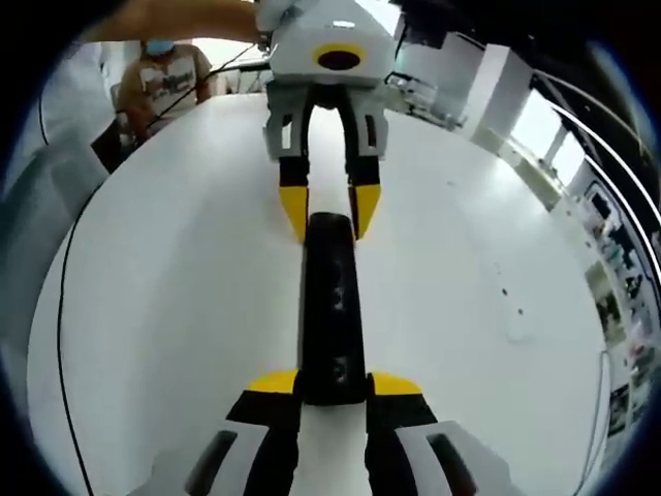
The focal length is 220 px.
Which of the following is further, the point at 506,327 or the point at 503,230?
the point at 503,230

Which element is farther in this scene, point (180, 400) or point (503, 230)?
point (503, 230)

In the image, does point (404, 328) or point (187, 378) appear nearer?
point (187, 378)

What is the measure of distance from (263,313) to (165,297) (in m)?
0.086

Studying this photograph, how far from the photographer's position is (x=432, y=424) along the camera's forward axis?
54 mm

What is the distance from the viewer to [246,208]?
8.01 inches

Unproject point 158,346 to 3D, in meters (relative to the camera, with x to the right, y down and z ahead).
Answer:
(-0.129, 0.062, 0.115)

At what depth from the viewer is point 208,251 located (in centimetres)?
16.8

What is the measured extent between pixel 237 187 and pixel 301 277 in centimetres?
13.6

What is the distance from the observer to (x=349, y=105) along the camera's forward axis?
0.404 ft

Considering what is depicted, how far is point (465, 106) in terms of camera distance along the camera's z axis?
1.795m

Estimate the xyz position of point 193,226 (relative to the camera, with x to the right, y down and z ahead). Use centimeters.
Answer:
(-13.5, -3.5, 17.9)

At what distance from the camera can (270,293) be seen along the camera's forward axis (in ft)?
0.520

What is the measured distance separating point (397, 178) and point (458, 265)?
15.2cm

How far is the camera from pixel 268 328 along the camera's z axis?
0.472 feet

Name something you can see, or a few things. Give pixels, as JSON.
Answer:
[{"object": "seated person", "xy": [165, 78]}]

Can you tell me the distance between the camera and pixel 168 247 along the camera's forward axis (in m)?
0.161

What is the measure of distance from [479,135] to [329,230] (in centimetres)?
324.6
